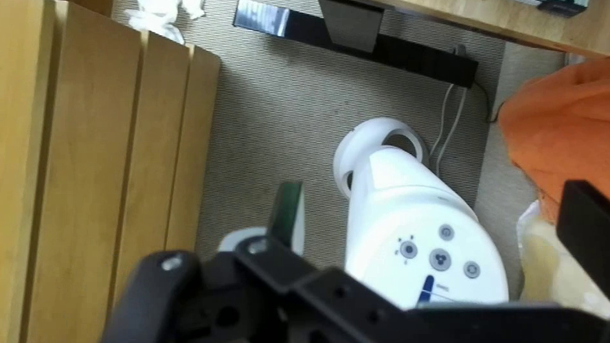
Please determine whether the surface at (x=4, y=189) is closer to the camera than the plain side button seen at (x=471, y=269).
no
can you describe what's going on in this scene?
the camera looks down at a white appliance with round buttons on top, standing on a grey-beige textured floor. there are slatted wooden panels on the left and a bunched-up orange cloth on the right. dark gripper parts show along the bottom and right edges.
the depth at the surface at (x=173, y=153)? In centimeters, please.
About 103.7 cm.
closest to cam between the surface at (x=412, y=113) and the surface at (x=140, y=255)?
The surface at (x=140, y=255), I think.
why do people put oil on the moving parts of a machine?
oil cuts down friction so the parts move smoothly and wear out more slowly.
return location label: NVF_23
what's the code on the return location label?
NVF_23
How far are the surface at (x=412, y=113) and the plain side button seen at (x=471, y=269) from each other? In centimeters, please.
I'd say 94.8 cm.
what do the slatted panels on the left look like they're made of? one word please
wood
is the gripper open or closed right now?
looks open
